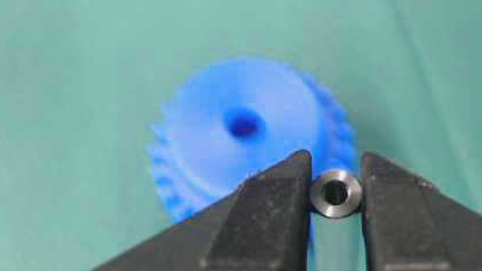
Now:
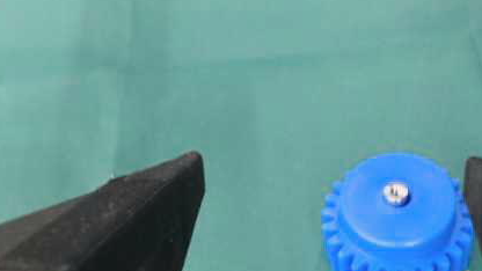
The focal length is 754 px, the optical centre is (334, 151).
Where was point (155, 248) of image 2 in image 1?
on the gripper
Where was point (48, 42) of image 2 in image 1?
out of view
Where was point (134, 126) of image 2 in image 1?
out of view
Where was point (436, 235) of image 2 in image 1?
hidden
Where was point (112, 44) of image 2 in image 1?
out of view
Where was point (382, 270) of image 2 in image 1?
hidden
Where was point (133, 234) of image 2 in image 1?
on the gripper
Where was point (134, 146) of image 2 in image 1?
out of view
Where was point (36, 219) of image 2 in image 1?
on the gripper
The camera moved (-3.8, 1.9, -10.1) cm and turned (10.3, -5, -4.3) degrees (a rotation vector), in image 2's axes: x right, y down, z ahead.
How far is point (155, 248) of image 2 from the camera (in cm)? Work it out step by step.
Same point in image 1: it moves with the camera, so can't triangulate
Depth: about 12.4 cm
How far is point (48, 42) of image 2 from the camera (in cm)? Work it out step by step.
Same point in image 1: out of view, so can't triangulate
Depth: about 53.7 cm
